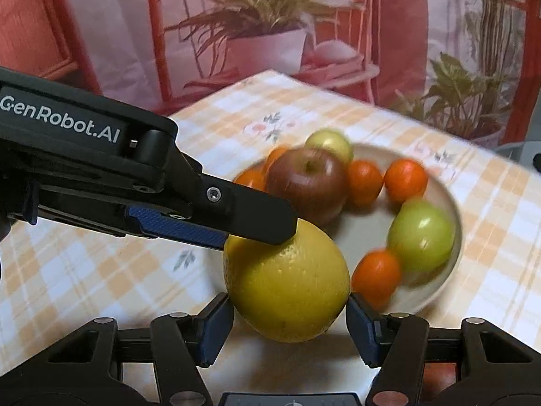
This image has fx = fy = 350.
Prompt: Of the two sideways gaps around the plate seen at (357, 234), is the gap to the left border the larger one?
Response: yes

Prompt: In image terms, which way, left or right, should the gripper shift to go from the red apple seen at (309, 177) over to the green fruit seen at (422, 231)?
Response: right

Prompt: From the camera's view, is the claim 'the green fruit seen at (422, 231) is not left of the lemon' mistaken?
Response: no

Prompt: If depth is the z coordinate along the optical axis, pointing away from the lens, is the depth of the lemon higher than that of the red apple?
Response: no

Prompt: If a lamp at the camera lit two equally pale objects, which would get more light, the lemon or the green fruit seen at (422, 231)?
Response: the lemon

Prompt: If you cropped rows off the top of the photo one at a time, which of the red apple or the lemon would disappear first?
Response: the red apple

